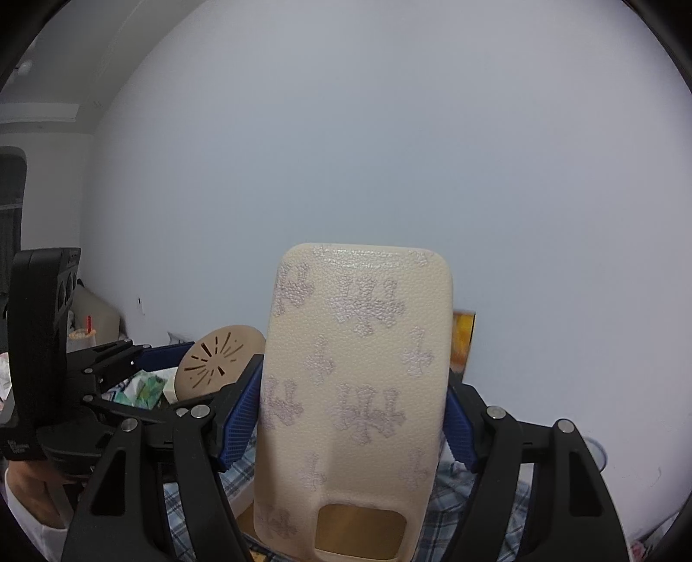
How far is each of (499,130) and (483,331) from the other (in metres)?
0.33

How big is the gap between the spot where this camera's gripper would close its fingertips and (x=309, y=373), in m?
0.04

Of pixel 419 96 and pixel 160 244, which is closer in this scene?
pixel 419 96

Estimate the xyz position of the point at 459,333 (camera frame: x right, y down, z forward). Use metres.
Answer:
(0.163, 0.065, 0.353)

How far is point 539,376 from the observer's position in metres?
0.34

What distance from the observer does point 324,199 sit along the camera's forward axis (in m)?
0.45

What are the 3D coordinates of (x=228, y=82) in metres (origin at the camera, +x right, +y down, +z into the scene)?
(-0.325, -0.573, 0.520)

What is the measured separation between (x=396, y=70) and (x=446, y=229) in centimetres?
32.2

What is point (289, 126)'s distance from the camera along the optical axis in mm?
466

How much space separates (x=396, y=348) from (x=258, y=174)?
1.749 ft

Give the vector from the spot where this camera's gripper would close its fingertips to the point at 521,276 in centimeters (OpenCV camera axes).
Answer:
(26.7, -5.5, 21.0)

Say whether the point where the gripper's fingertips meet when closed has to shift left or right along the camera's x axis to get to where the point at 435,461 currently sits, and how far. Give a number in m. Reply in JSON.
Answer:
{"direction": "right", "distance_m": 0.032}

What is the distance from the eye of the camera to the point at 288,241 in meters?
0.49

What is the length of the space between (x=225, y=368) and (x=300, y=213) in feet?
1.22

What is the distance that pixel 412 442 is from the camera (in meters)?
0.08

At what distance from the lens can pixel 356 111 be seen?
1.341ft

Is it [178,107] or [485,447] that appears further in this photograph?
[178,107]

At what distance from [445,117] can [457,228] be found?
0.629ft

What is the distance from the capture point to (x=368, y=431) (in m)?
0.08

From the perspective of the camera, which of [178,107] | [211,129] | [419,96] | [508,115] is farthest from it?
[178,107]

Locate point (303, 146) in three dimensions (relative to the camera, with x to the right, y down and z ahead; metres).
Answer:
(-0.081, -0.273, 0.458)

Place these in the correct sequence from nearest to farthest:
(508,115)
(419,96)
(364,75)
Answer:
(508,115), (419,96), (364,75)

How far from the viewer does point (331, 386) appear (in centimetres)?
8.8

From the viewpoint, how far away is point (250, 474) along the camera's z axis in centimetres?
33.7

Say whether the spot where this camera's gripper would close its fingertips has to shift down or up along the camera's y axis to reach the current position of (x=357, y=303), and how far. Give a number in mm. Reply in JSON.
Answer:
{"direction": "up", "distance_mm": 31}

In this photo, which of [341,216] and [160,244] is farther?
[160,244]

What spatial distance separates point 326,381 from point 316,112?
0.52m
